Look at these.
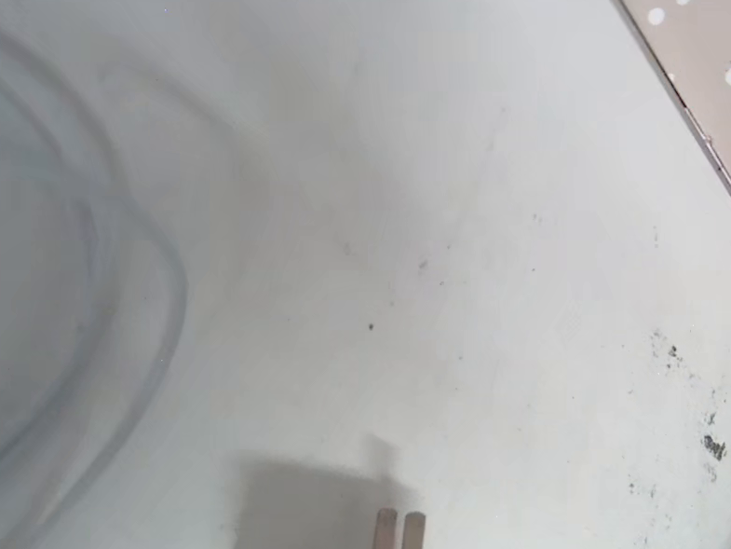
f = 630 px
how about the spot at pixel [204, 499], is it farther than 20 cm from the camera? no
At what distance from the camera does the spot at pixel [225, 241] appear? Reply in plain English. About 16.9 cm.
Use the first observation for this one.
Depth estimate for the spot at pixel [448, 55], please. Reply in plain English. Estimated at 22.6 cm.
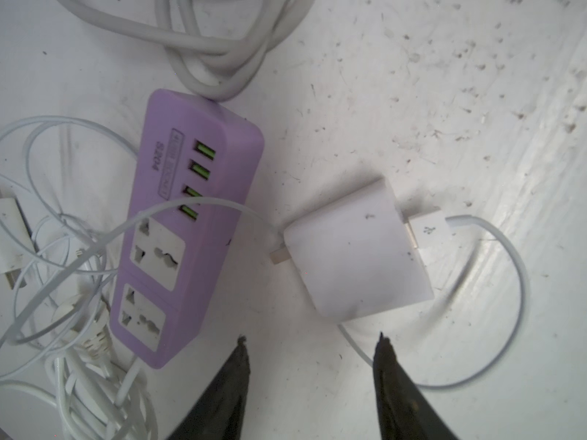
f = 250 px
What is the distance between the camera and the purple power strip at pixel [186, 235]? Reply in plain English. It's about 13.4 cm away.
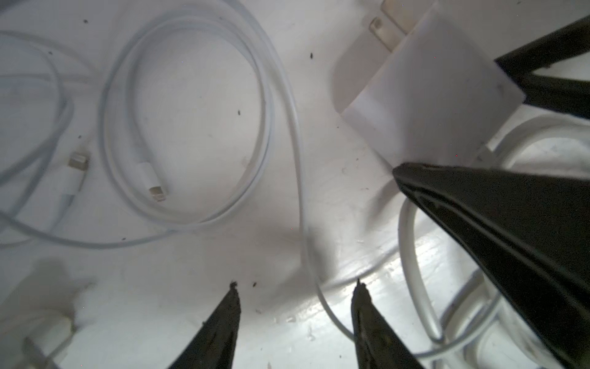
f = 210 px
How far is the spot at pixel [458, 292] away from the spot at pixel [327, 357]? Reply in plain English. I'd say 8.0 cm.
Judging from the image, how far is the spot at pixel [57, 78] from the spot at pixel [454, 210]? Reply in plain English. Roughly 17.8 cm in a straight line.
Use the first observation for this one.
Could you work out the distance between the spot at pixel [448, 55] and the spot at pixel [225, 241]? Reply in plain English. About 10.5 cm.
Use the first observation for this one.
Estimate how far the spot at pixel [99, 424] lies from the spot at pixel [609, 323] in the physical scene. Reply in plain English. It comes to 19.7 cm.
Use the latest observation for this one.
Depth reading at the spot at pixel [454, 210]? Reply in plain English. It's roughly 6.3 cm from the lens.
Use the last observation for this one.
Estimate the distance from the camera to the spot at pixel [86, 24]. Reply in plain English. Maybe 10.0 cm.
